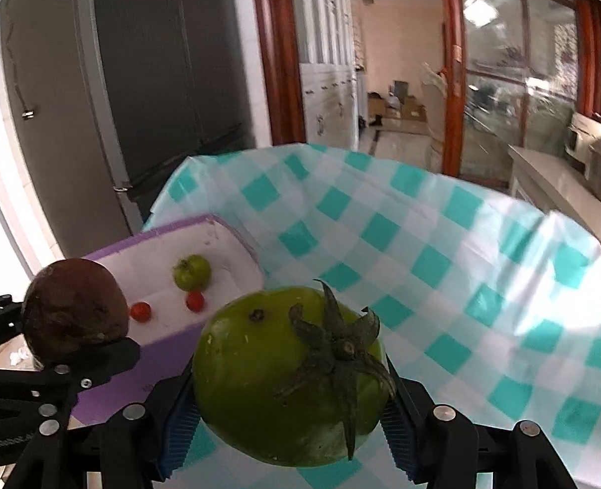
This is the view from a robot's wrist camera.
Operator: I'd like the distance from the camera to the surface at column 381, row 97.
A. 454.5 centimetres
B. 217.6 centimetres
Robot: A.
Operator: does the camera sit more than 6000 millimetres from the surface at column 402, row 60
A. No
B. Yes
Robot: A.
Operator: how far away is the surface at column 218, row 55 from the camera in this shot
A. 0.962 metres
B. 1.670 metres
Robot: A.
